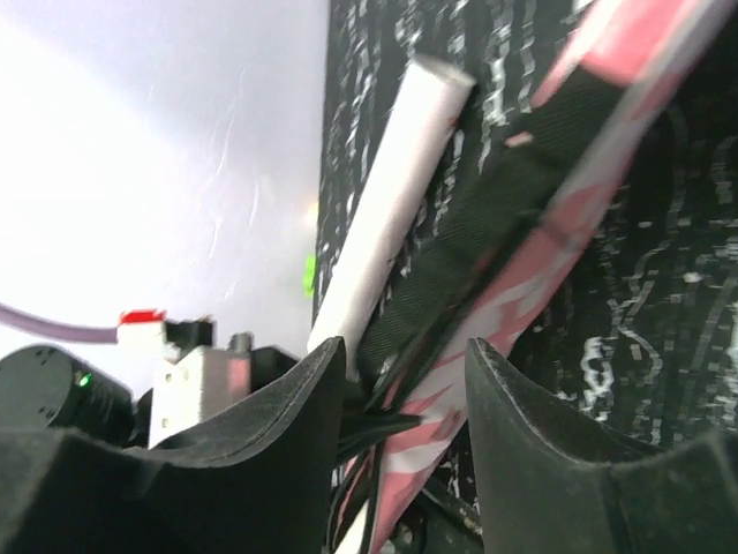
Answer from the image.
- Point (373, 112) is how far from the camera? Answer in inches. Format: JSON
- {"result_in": 25.9}
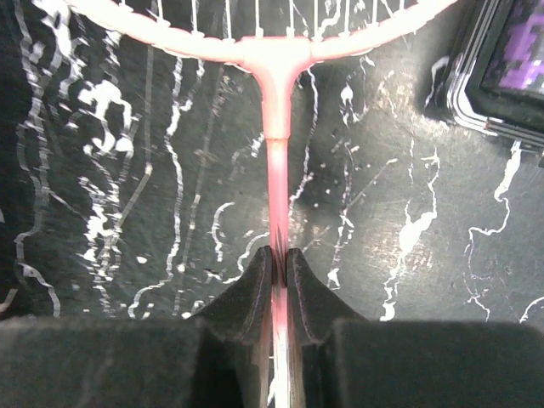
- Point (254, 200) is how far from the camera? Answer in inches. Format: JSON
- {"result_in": 8.5}
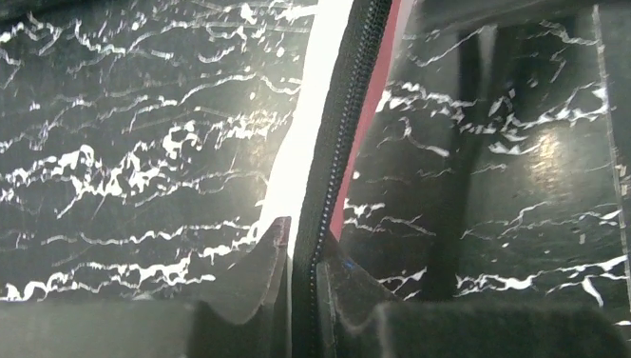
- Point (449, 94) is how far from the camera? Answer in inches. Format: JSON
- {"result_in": 13.6}
